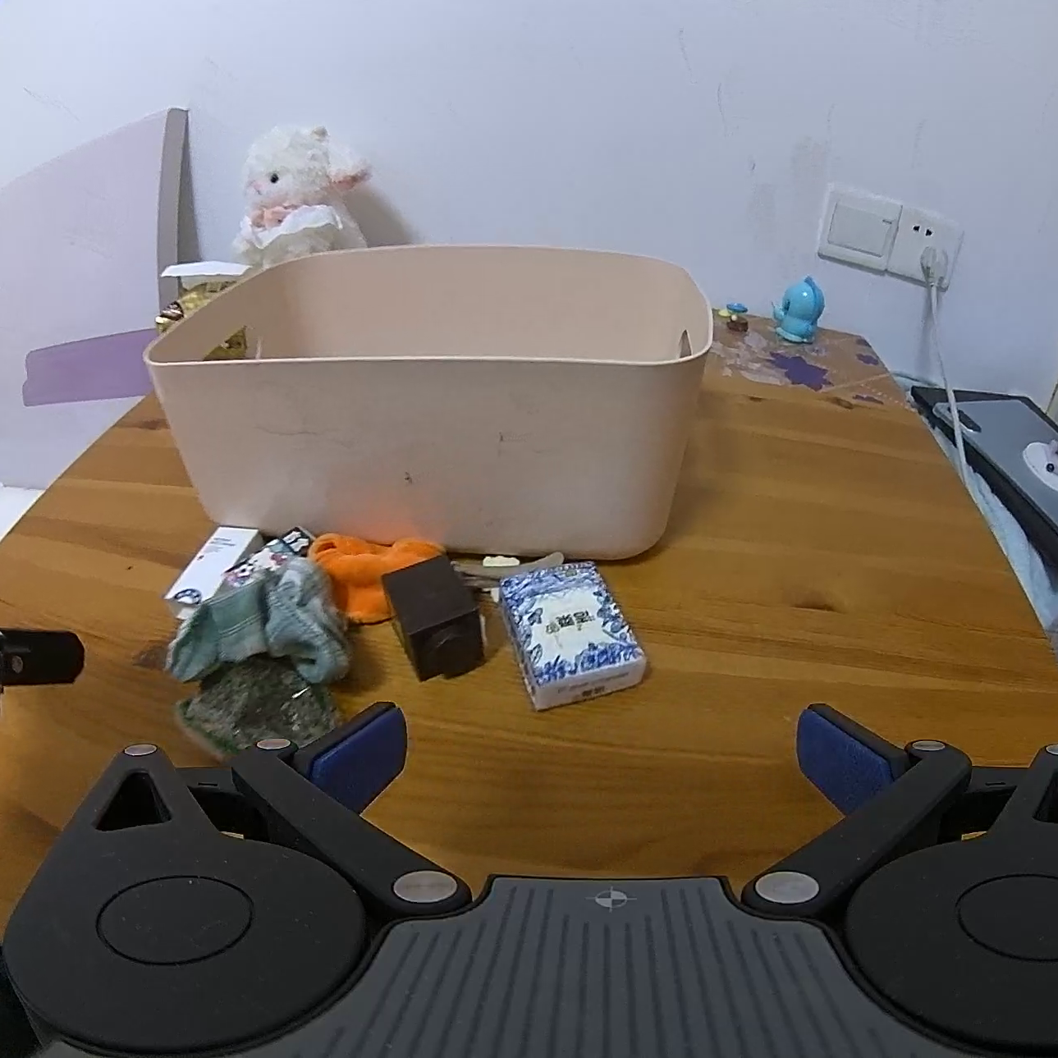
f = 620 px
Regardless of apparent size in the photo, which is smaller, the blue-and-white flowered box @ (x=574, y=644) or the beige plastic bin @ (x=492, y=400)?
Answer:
The blue-and-white flowered box.
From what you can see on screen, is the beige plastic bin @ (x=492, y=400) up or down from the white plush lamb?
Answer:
Down.
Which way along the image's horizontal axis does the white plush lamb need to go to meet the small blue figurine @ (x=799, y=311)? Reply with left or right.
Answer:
Right.
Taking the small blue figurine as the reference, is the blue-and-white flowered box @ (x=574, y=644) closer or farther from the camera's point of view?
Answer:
Closer.
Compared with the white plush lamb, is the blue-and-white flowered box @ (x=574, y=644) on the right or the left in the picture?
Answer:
Right.
